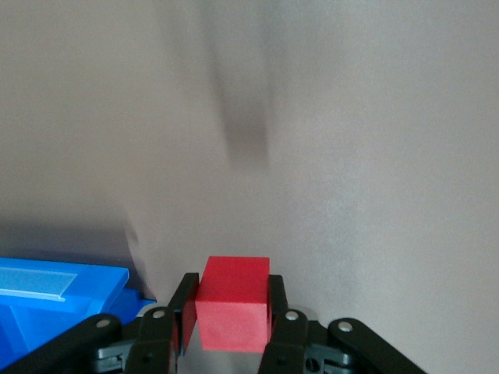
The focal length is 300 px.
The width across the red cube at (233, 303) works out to 0.033 meters.
